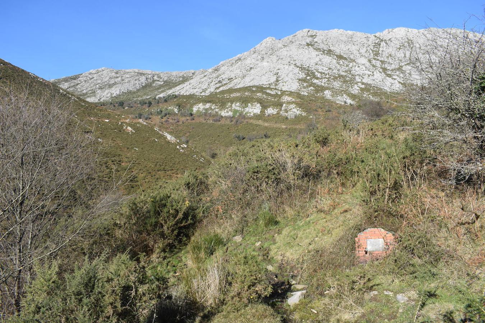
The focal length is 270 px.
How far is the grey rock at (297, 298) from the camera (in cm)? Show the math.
Edge pixels: (305, 290), (290, 305)
Actual size: about 30.1 cm
Apparent size = sqrt((305 - 290)^2 + (305 - 290)^2) = 21 px
Depth = focal length * actual size / apparent size = 270 * 30.1 / 21 = 387.0 cm
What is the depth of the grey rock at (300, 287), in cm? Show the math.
Edge pixels: (291, 286), (307, 287)
Actual size: about 24.6 cm
Apparent size = sqrt((307 - 291)^2 + (287 - 286)^2) = 16 px
Depth = focal length * actual size / apparent size = 270 * 24.6 / 16 = 415.1 cm
